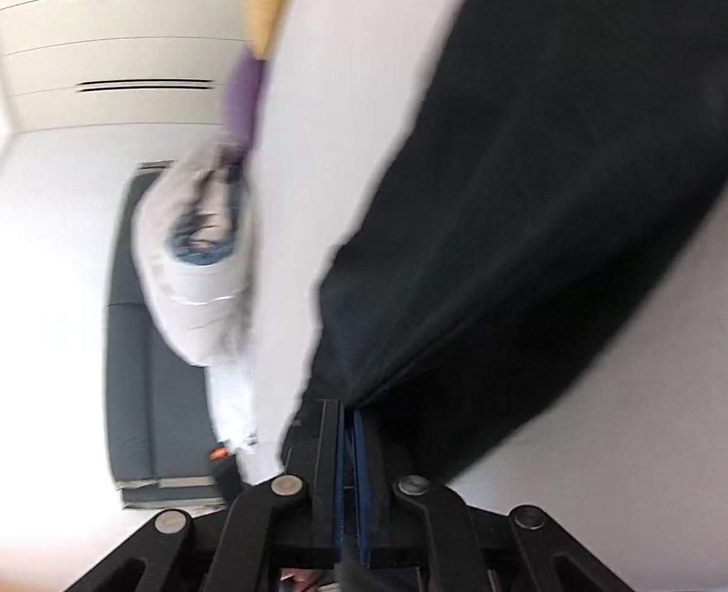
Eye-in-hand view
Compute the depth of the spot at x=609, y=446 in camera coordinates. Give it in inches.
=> 4.8 in, roughly.
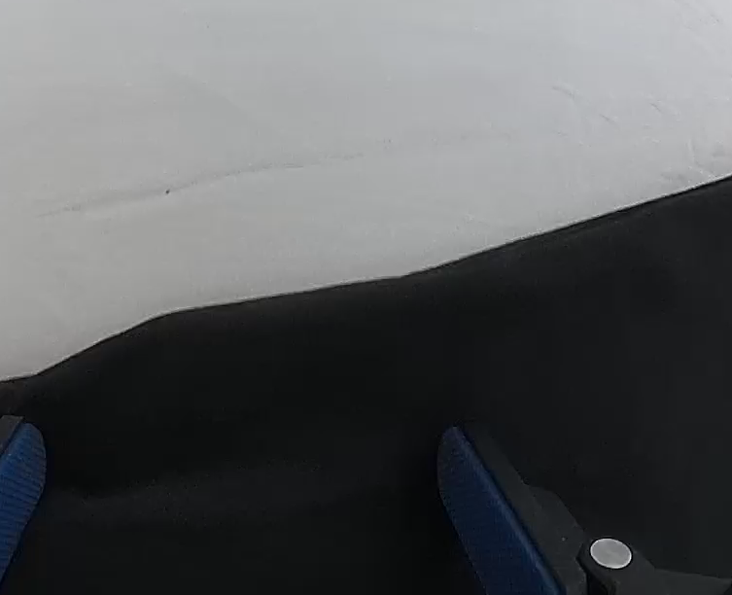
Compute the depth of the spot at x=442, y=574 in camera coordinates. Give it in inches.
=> 4.5 in, roughly.
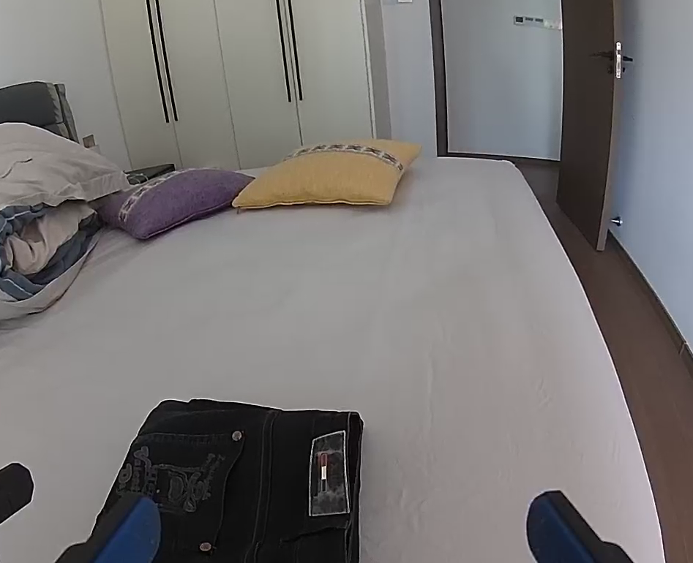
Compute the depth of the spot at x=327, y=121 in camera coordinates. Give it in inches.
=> 129.0 in, roughly.
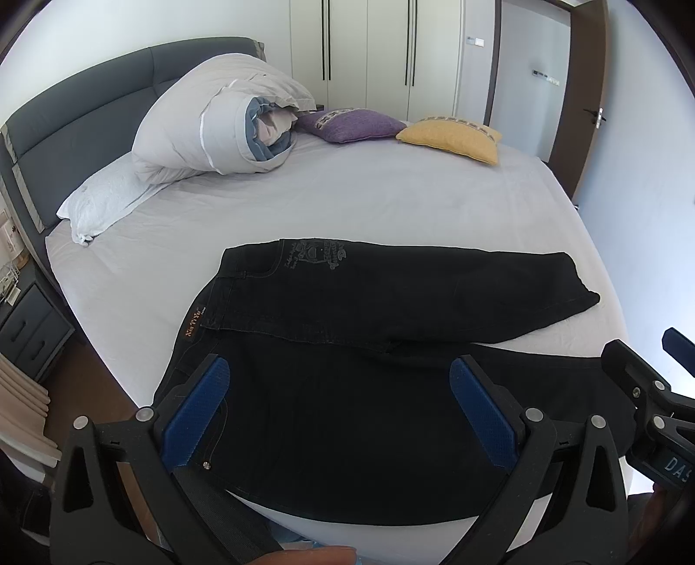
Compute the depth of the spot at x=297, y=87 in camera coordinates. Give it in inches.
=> 40.5 in, roughly.
